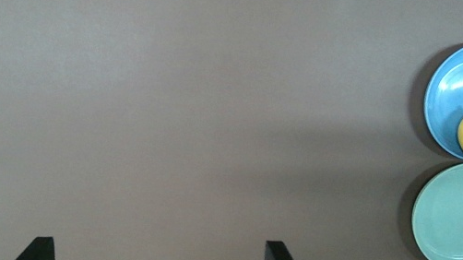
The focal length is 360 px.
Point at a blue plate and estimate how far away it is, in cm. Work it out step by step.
Position in the image: (449, 100)
Edge pixels: (449, 56), (449, 152)
Span in pixels = 152 - 56 = 96 px
True span: about 15.8 cm
Depth = focal length * true span / span in pixels = 360 * 15.8 / 96 = 59.2 cm
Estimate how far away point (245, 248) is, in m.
0.638
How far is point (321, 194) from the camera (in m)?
0.625
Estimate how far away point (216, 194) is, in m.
0.628
